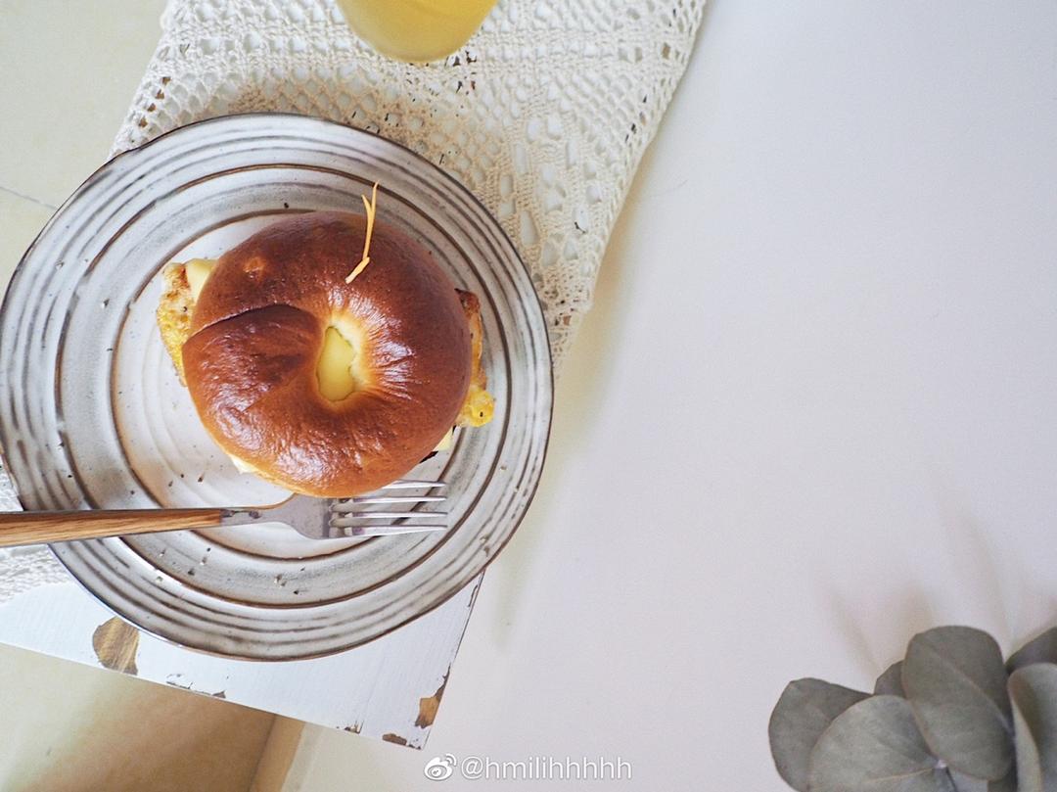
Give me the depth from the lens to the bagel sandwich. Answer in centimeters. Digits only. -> 43.5
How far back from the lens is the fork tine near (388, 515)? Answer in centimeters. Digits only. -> 47.8
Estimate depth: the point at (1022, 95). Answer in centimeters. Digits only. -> 38.8
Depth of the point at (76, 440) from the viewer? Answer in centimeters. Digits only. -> 46.3
